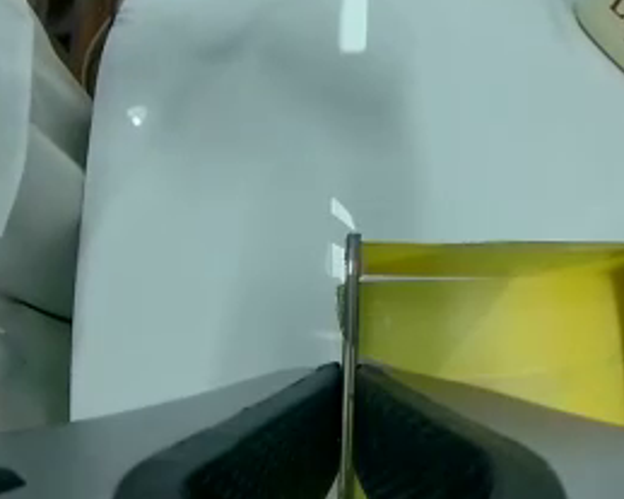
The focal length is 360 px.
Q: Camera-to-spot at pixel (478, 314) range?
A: Approximately 14.5 centimeters.
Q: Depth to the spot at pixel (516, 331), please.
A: Close to 14.2 centimeters.
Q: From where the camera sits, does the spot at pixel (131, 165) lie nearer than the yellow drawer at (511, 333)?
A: No
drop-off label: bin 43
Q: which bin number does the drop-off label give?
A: The drop-off label says bin 43.
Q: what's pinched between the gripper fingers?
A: a thin metallic strip or edge
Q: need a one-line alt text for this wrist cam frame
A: A dark gripper grasps a thin upright edge beside a yellow object, over a glossy white surface.
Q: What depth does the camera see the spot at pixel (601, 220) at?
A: About 16.1 centimeters.
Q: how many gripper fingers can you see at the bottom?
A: two
